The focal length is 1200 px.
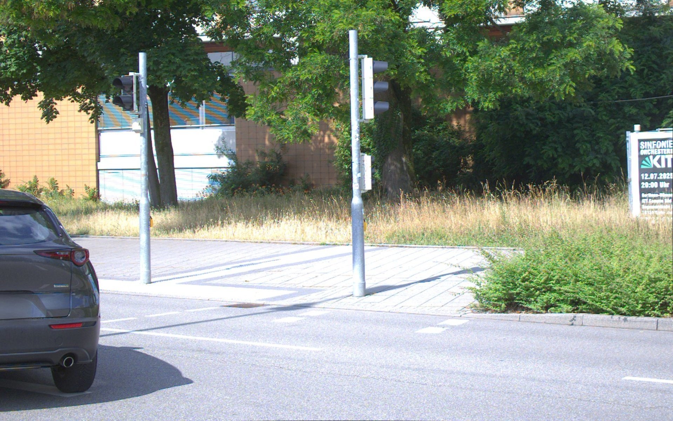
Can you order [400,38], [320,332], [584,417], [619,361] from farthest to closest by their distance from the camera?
[400,38], [320,332], [619,361], [584,417]

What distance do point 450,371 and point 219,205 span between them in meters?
23.5

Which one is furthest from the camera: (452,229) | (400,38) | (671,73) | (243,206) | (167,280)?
(243,206)

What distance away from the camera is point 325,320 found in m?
13.8

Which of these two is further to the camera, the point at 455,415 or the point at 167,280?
the point at 167,280

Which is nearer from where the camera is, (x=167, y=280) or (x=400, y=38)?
(x=167, y=280)

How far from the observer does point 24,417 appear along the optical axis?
8.00 m

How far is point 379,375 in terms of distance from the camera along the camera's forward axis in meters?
9.81

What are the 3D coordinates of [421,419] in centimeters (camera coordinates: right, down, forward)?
(58, 139, 792)

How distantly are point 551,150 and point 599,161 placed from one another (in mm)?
1434

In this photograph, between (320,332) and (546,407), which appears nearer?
(546,407)

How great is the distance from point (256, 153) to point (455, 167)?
8.12m

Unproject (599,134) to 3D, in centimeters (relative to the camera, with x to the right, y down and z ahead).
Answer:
(668, -180, 3021)

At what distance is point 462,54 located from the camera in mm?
25477

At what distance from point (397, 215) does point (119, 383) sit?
1780 cm

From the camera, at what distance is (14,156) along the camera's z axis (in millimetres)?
46131

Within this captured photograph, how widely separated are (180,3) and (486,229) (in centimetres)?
801

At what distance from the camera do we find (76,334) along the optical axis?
787cm

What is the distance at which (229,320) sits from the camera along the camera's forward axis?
13.9 metres

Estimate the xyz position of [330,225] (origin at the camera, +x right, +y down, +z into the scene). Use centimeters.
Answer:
(-8, 40, 2551)

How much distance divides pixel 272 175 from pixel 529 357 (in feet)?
100

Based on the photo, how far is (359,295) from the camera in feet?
52.9

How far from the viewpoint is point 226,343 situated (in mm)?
11896
